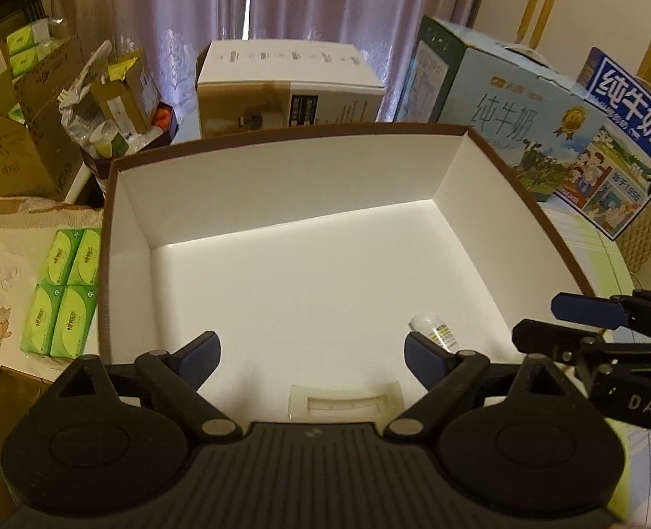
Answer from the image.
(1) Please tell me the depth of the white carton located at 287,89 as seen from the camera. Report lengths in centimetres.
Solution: Approx. 26.1 cm
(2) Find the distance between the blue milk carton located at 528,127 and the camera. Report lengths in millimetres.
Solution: Approx. 315 mm
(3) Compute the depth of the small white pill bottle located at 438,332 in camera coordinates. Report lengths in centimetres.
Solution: Approx. 26.5 cm
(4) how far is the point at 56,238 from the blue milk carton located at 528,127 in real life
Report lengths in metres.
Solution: Approx. 0.812 m
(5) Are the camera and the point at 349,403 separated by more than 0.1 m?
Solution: Yes
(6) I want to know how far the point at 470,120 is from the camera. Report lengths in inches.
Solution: Approx. 12.2 in
